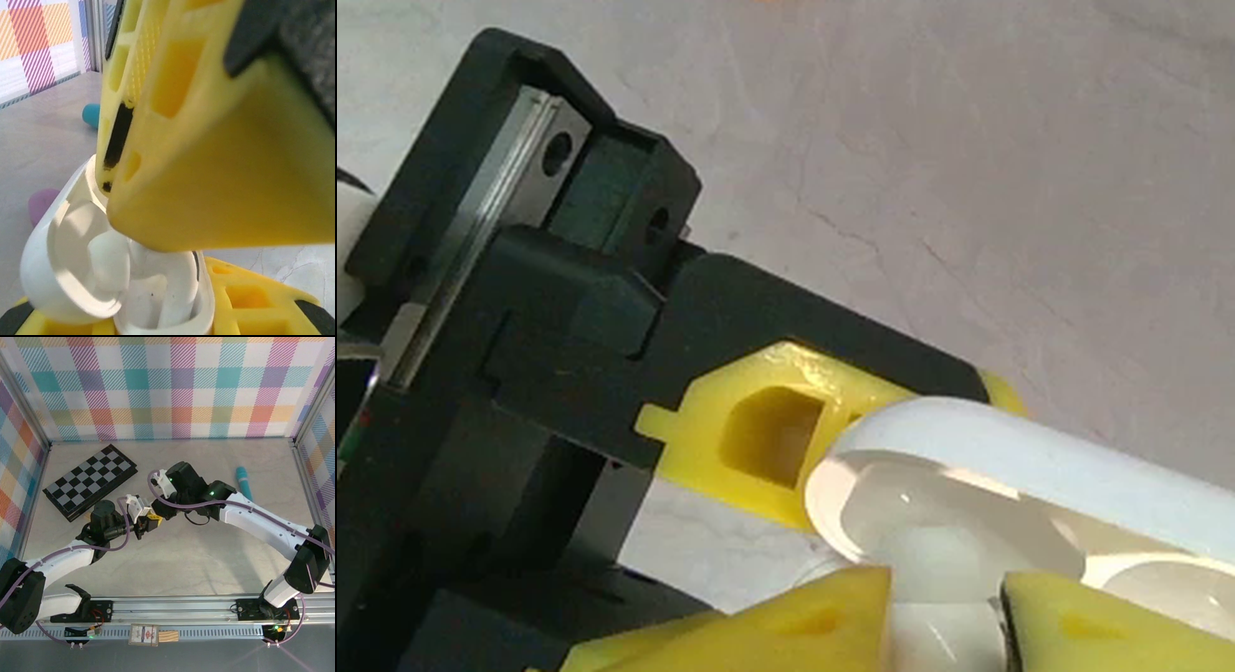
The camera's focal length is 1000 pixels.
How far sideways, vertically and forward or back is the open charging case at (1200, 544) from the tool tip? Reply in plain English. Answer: Should be 24 millimeters to the right, 6 millimeters up and 4 millimeters forward.
